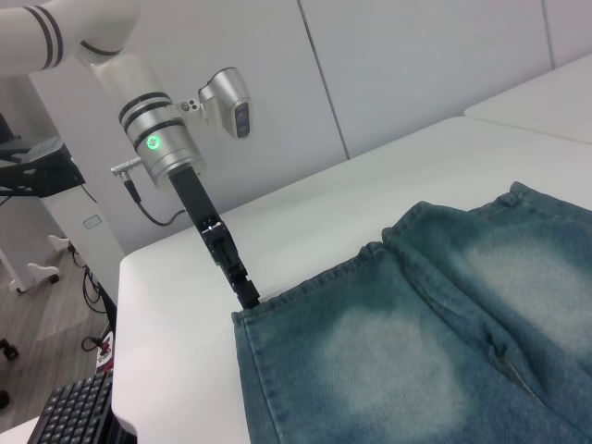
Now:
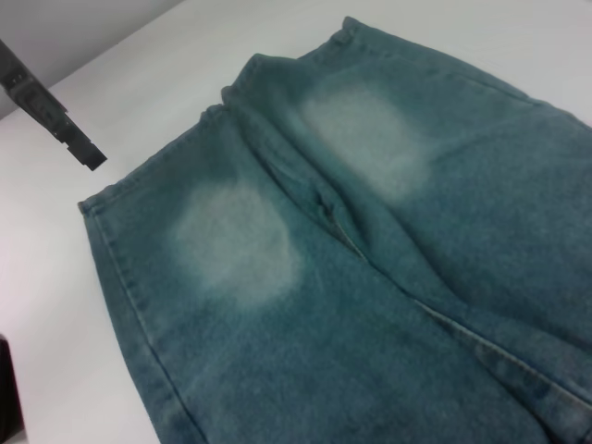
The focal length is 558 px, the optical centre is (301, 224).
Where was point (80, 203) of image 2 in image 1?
[233, 313]
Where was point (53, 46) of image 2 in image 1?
[230, 181]
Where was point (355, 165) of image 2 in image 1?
[527, 313]
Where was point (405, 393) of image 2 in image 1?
out of view
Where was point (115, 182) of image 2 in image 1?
[268, 299]
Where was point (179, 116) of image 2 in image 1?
[337, 249]
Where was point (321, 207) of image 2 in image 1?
[492, 347]
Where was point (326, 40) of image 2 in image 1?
[492, 200]
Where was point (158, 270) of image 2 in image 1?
[302, 385]
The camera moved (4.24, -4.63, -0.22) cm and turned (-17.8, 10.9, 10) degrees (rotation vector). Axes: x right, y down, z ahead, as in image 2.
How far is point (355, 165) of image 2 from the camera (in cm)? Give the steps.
Match in image 1: (527, 313)
Lens distortion: small
Corrected for the turn = (527, 313) rotated by (17.8, -10.9, -10) degrees = (409, 109)
Shift in y = 109 - 165 = -56 px
Pixels from centre = 109 - 224 = -115 px
Depth = (focal length * move down - pixels from centre * move ahead) / shift = (558 * (-4.63) - (-115) * (-0.22)) / (-56) = (-2583.54 - 25.3) / (-56) = -2608.84 / (-56) = 46.6 cm
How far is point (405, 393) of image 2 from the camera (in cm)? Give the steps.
Match in image 1: out of view, so can't triangulate
Depth by eye ~ 31.7 cm
